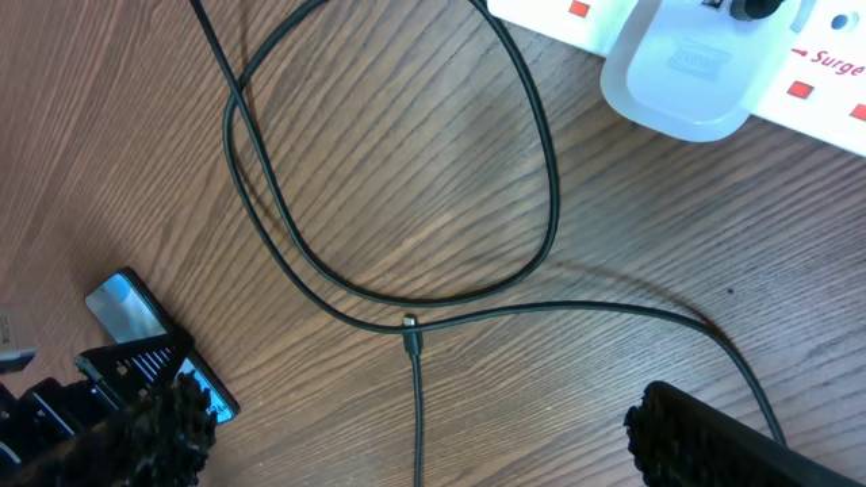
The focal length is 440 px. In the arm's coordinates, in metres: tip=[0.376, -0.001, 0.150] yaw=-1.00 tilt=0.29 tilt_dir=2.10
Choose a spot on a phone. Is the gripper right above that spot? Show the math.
Phone: at (127, 310)
Going straight down, the gripper lands at: (517, 193)
Error right in the picture ≈ -0.309 m
Error up in the picture ≈ -0.131 m
Picture right, in the arm's axes = (cos(yaw), sin(yaw)) = (cos(-1.00), sin(-1.00)) = (0.540, -0.841)
Picture up, in the arm's axes = (-sin(yaw), cos(yaw)) = (0.841, 0.540)
Move = error right × picture right + error up × picture up = -0.309 × (0.540, -0.841) + (-0.131) × (0.841, 0.540) = (-0.277, 0.189) m
New position = tip + move = (0.376, -0.001) + (-0.277, 0.189) = (0.099, 0.188) m
Distance to move = √((-0.277)² + 0.189²) = 0.335 m
Lined up (within 0.02 m)? 0.335 ≥ 0.02, so no
